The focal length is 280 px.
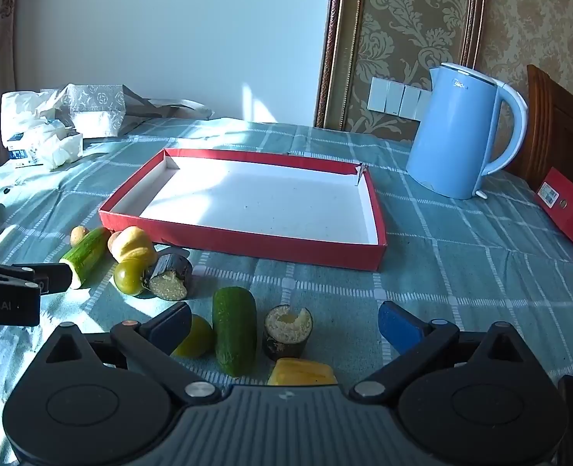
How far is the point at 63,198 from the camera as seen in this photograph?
345 millimetres

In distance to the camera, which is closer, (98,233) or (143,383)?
(143,383)

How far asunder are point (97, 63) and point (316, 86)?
2.415ft

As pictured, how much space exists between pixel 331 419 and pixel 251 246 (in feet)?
0.78

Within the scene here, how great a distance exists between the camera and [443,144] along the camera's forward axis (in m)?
0.43

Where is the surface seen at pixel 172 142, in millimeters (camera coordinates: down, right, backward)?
(-179, -224, -519)

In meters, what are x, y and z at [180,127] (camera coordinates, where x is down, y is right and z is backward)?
(-0.239, -0.239, -0.594)

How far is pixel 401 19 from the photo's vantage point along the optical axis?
20.72 inches

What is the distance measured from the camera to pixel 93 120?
0.51 metres

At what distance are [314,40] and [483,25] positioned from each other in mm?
480

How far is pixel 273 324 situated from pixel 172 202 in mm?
234

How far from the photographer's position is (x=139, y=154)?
473 millimetres

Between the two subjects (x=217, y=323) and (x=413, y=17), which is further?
(x=413, y=17)

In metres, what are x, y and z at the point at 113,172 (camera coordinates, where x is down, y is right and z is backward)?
(-0.101, -0.289, -0.414)

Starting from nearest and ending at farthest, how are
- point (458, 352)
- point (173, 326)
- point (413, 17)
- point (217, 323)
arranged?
point (458, 352)
point (173, 326)
point (217, 323)
point (413, 17)

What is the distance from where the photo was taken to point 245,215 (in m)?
0.35

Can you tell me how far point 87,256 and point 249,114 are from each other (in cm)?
68.8

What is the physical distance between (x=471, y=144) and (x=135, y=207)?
0.53m

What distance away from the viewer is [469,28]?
19.48 inches

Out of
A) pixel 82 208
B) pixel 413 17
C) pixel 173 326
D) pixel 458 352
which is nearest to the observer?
pixel 458 352

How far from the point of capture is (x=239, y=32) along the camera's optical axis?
644 millimetres

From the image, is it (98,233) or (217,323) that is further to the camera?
(98,233)

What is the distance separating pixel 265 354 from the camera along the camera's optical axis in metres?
0.21
